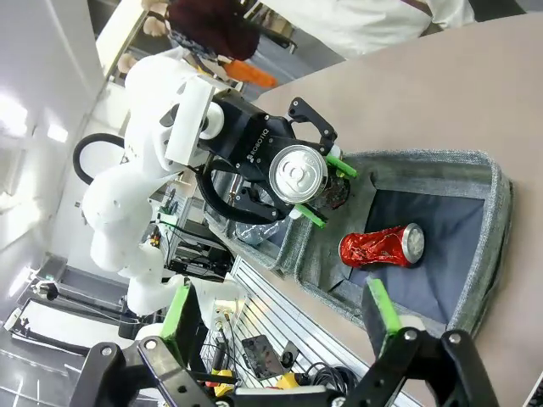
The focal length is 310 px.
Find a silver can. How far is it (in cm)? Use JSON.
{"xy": [299, 172], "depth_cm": 29.2}
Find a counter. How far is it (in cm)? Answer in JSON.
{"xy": [475, 94], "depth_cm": 37.4}
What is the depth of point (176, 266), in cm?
250.0
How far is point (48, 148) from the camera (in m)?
3.341
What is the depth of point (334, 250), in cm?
51.3
